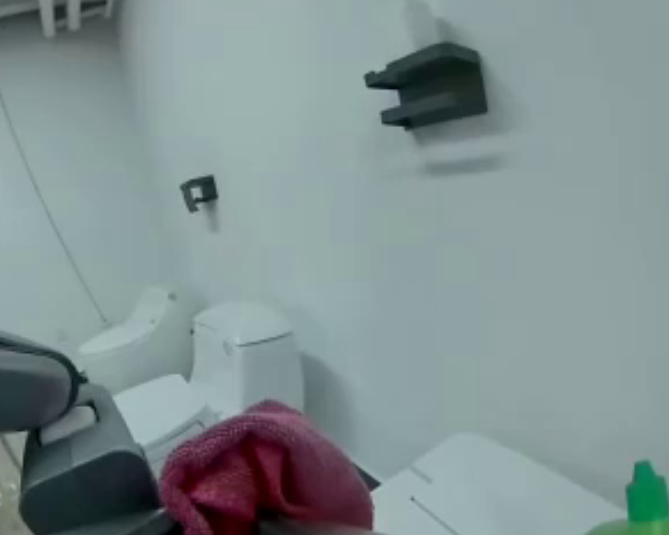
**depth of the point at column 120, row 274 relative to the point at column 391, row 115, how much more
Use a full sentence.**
The point at column 120, row 274 sits deeper in the scene than the point at column 391, row 115, by 151.5 cm.

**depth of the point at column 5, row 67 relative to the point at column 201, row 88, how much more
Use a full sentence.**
The point at column 5, row 67 sits deeper in the scene than the point at column 201, row 88, by 32.3 cm.

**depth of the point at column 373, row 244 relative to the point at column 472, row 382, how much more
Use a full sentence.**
The point at column 373, row 244 sits deeper in the scene than the point at column 472, row 382, by 14.4 cm.

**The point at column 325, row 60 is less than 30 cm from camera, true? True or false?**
false

